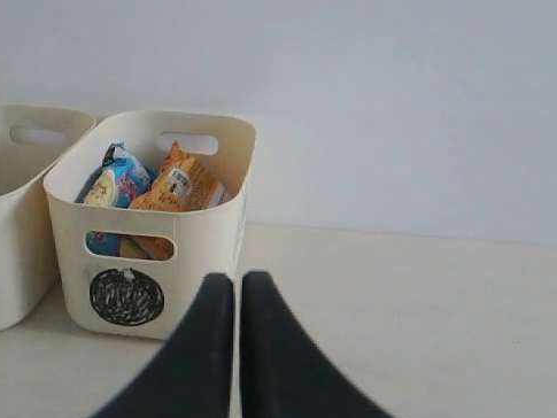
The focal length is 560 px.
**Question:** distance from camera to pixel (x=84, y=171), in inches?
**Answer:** 22.4in

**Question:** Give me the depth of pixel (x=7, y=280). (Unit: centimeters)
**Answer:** 50.1cm

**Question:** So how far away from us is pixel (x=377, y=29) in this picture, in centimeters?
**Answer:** 60.5cm

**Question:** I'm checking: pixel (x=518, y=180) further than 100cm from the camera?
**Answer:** no

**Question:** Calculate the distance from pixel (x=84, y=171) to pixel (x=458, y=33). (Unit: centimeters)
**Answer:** 41.9cm

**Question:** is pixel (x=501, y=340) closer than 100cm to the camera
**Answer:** yes

